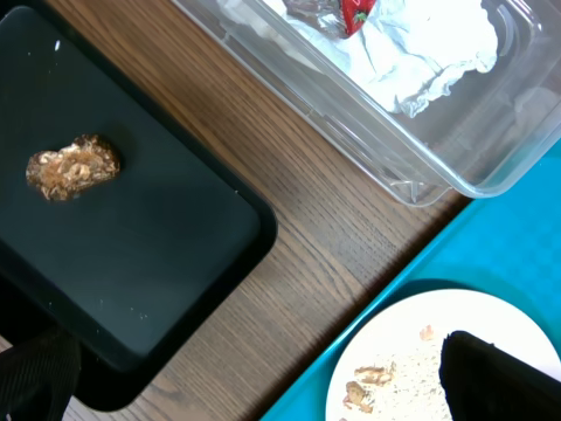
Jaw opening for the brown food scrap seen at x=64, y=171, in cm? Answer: approx. 3.3 centimeters
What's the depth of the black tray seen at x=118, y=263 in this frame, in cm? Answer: approx. 29.6 centimeters
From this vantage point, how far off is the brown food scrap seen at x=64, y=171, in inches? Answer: approx. 10.7 inches
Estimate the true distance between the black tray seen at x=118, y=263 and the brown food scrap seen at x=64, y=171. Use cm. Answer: approx. 8.0 centimeters
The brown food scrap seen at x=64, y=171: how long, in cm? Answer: approx. 6.6 centimeters
